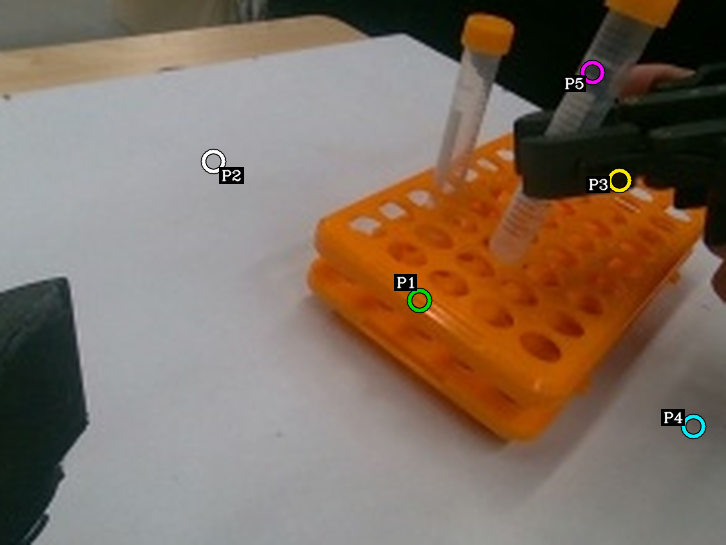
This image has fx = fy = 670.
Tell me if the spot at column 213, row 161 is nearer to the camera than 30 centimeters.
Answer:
no
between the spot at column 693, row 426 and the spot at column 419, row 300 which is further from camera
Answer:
the spot at column 693, row 426
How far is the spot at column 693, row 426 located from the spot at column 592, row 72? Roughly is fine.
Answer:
Around 19 centimeters, point to point.
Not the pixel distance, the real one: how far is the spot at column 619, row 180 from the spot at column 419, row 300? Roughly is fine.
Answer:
Looks like 9 centimeters.
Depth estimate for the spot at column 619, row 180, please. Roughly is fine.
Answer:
Estimated at 25 centimeters.
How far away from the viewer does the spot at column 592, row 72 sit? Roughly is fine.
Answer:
It's 23 centimeters away.
